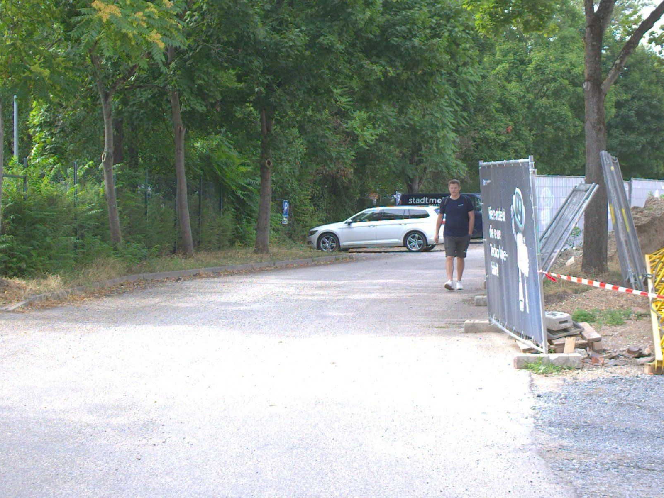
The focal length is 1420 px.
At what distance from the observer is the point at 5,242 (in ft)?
66.6

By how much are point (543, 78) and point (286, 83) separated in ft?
132

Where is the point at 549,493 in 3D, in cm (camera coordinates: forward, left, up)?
(785, -120, -134)

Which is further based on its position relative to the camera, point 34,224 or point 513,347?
point 34,224

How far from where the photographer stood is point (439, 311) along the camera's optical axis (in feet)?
64.3

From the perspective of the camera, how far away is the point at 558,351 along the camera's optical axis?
1343cm

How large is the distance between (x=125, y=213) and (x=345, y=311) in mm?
8128

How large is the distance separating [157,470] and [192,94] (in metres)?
24.2

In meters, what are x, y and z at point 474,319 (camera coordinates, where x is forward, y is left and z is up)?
(18.34, -1.83, -0.91)

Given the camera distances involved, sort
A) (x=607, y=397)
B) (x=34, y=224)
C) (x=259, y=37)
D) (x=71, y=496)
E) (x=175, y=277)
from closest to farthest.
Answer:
(x=71, y=496), (x=607, y=397), (x=34, y=224), (x=175, y=277), (x=259, y=37)

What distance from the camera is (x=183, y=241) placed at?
3366cm

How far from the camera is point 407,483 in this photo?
8.11 metres

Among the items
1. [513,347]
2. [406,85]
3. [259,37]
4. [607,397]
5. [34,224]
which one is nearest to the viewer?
[607,397]

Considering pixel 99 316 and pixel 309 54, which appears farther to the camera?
pixel 309 54

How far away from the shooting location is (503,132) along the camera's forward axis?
66.5 meters

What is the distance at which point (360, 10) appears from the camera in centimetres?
3115

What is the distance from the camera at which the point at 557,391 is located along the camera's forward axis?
1185 cm

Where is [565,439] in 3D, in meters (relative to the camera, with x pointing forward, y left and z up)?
(9.69, -1.58, -1.28)

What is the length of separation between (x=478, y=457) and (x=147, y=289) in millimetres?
14939

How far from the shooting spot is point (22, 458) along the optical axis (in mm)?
8627

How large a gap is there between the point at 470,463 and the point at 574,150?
2523 inches

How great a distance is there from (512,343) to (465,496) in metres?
7.98
